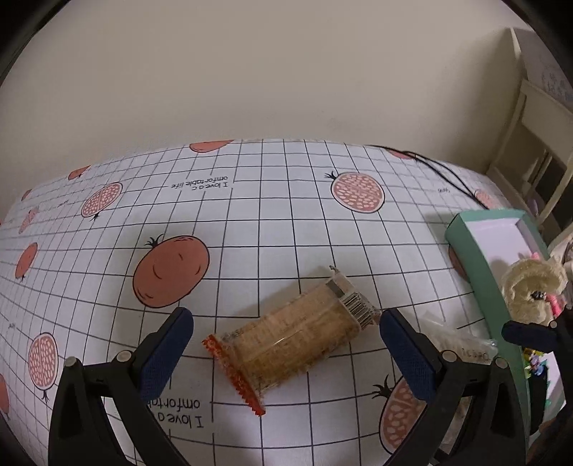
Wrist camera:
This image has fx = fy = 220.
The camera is 14 centimetres above the tabletop.
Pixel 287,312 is 2 centimetres above the tabletop.
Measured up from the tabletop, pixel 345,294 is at 3 centimetres.
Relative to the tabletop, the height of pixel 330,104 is 4 centimetres.
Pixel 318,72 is 9 centimetres above the tabletop.
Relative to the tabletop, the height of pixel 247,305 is 0 centimetres.
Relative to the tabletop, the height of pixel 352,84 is 8 centimetres.
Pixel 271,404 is 0 centimetres above the tabletop.
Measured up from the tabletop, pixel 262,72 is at 9 centimetres.
